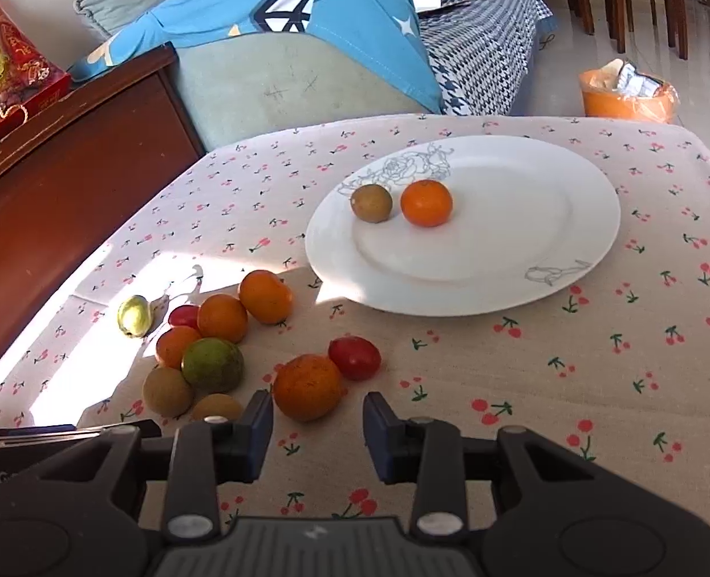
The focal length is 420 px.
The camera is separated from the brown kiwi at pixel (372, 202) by 11 in.
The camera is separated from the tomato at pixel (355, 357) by 8 in.
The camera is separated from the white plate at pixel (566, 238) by 9 in.
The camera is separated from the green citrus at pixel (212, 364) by 8 in.
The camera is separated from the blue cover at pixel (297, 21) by 15 in.
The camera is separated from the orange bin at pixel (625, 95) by 22 in.
